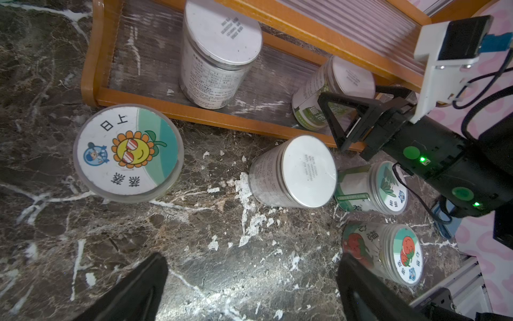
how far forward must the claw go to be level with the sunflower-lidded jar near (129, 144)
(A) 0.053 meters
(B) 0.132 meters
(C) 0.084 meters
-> C
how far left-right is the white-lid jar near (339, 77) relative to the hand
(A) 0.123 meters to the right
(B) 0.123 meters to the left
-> A
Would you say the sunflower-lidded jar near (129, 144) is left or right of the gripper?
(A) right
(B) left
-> B
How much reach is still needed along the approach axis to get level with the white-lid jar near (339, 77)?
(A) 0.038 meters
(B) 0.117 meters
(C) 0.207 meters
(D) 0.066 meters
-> C
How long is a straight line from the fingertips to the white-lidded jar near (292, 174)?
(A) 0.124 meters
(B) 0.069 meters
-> A
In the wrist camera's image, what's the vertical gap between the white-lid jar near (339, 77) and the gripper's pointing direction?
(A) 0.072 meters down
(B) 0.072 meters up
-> B
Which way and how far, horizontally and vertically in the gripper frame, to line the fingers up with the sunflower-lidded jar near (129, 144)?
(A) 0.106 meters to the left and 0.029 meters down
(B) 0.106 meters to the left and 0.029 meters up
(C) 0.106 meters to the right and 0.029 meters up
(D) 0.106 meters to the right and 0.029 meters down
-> B
